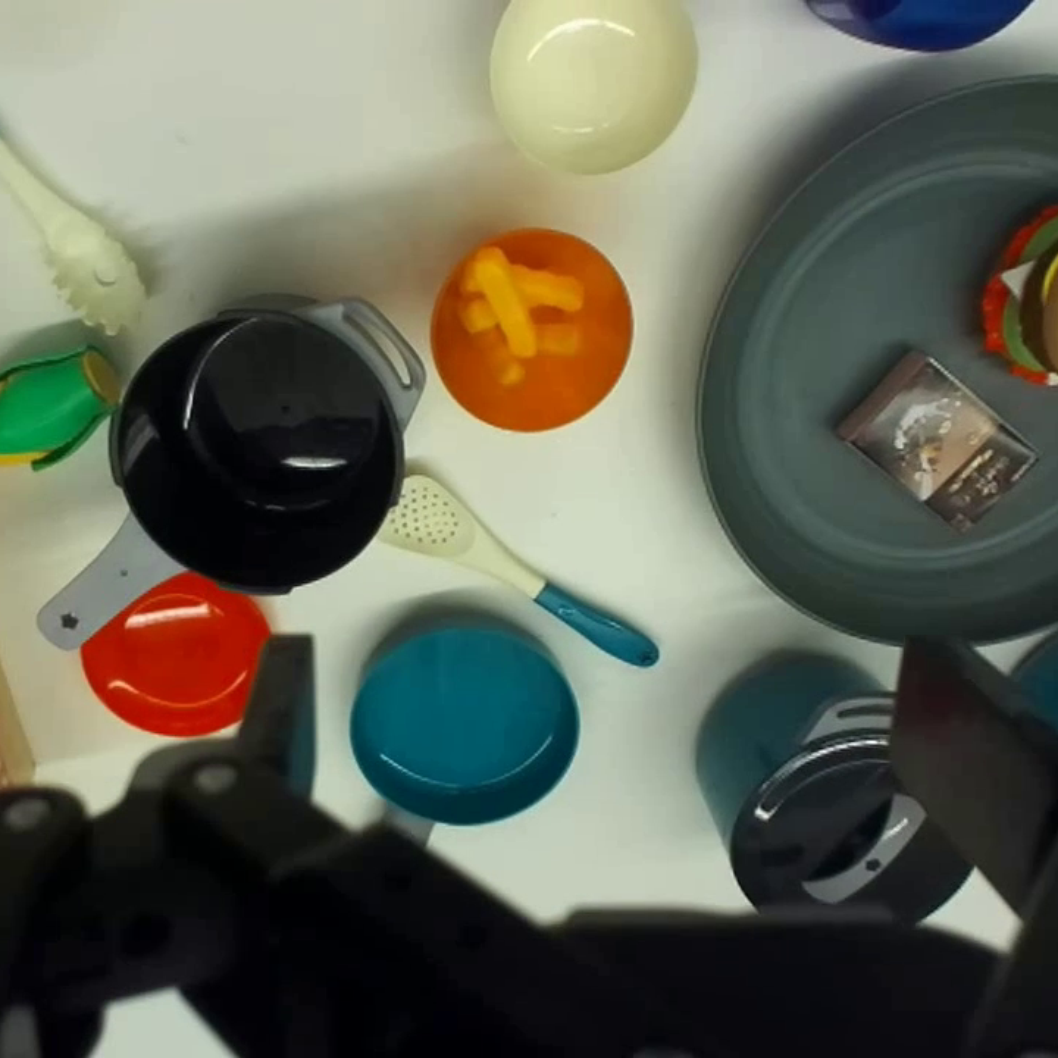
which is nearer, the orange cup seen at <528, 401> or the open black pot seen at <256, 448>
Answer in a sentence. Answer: In the depth comparison of the orange cup seen at <528, 401> and the open black pot seen at <256, 448>, the closer one is the orange cup.
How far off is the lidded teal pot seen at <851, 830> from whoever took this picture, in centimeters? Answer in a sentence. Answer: The depth of the lidded teal pot seen at <851, 830> is 48.6 cm.
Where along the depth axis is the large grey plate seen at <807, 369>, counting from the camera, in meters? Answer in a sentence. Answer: The large grey plate seen at <807, 369> lies at roughly 0.492 m from the camera.
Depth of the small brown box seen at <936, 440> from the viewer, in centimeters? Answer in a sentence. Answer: The z-distance from the camera to the small brown box seen at <936, 440> is 48.4 cm.
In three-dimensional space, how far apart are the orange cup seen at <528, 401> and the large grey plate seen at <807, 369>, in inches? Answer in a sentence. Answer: The segment joining the orange cup seen at <528, 401> and the large grey plate seen at <807, 369> has a length of 6.1 in.
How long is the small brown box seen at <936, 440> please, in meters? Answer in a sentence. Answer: Based on the photo, the length of the small brown box seen at <936, 440> is estimated at 0.079 m.
